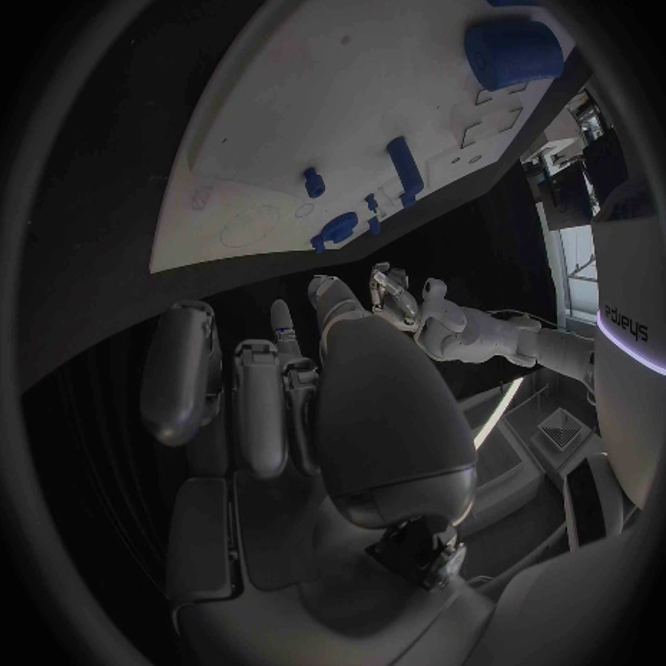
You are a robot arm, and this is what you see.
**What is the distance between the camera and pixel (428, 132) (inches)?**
5.2 in

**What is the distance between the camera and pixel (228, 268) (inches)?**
9.2 in

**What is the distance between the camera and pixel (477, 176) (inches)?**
12.1 in

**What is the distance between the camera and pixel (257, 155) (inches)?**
3.2 in

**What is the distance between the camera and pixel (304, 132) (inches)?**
3.2 in

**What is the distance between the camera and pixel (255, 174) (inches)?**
3.7 in

